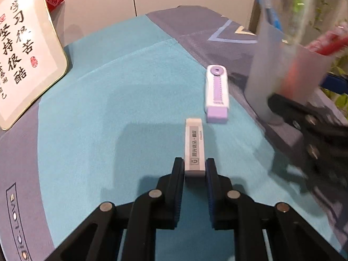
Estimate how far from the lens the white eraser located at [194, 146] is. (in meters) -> Approximately 0.130 m.
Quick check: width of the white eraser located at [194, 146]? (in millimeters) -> I'd say 16 mm.
